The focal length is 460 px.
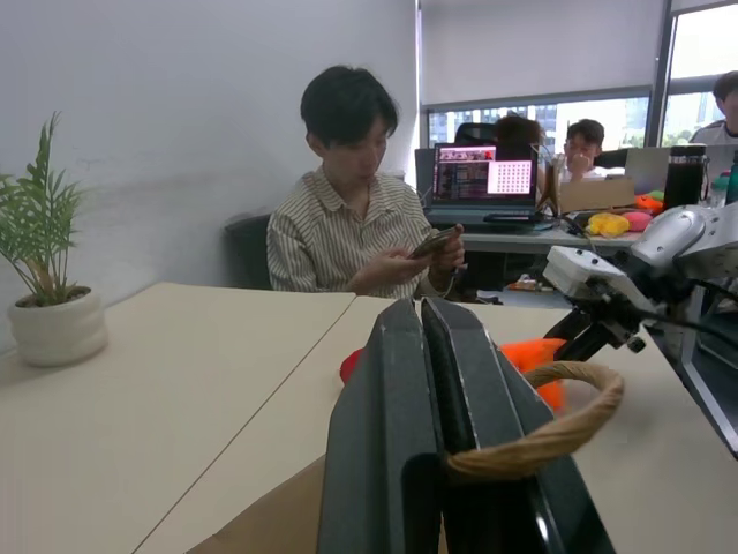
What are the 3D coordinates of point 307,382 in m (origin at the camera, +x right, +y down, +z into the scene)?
(-0.071, 0.121, 0.536)

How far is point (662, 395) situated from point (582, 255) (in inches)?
6.99

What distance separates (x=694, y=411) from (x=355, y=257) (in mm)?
729

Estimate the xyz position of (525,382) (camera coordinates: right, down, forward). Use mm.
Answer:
(24, 16, 69)

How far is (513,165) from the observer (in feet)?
4.689

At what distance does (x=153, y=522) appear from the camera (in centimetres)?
34.4

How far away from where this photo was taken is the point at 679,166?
1.139 meters

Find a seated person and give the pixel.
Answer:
(356, 219)

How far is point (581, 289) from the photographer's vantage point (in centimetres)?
38.4

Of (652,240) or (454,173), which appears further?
(454,173)

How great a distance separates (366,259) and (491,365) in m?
0.992

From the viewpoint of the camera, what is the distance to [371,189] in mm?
1084

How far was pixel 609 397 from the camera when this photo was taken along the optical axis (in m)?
0.068

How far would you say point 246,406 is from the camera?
1.622 ft

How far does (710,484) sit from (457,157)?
1279 mm

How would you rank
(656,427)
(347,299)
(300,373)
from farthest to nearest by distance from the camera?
1. (347,299)
2. (300,373)
3. (656,427)

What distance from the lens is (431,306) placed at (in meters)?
0.087

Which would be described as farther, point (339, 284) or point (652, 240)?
point (339, 284)
